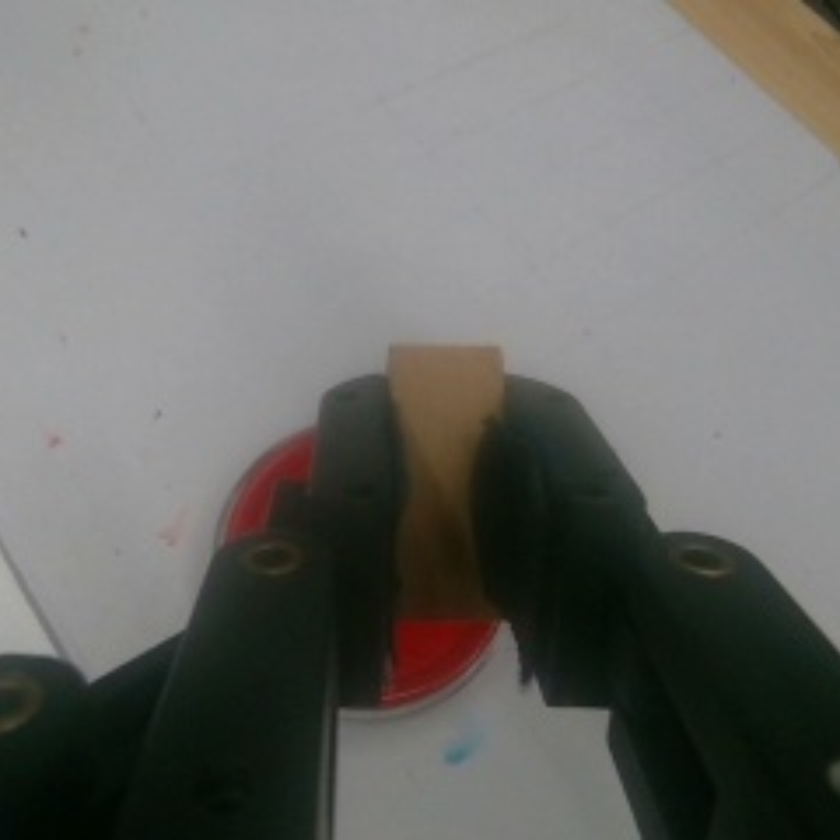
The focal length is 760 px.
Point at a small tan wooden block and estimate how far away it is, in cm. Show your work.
Pixel: (446, 376)
Opposite edges: (446, 348), (446, 617)
Span in pixels = 617 - 348 = 269 px
Actual span ≈ 3.5 cm
Depth = focal length × actual span / span in pixels = 760 × 3.5 / 269 = 9.9 cm
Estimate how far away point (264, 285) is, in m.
0.247
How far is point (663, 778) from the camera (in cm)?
6.4
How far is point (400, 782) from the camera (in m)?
0.191
